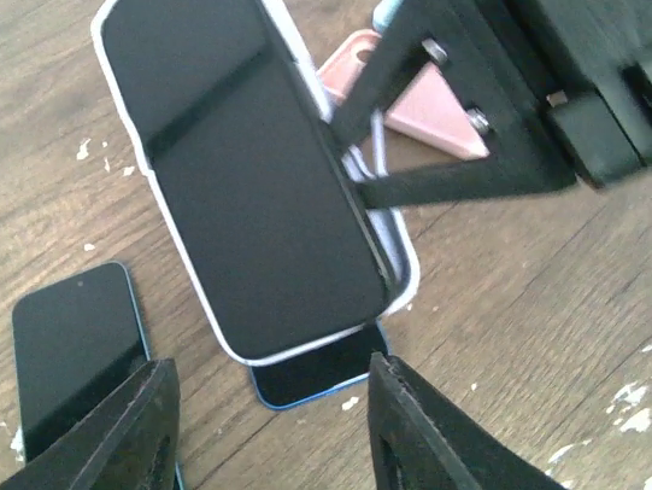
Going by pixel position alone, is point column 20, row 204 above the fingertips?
Yes.
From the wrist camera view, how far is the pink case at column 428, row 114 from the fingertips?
It measures 11.0 inches.
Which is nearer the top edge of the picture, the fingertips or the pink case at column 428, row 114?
The pink case at column 428, row 114 is closer to the top edge than the fingertips.
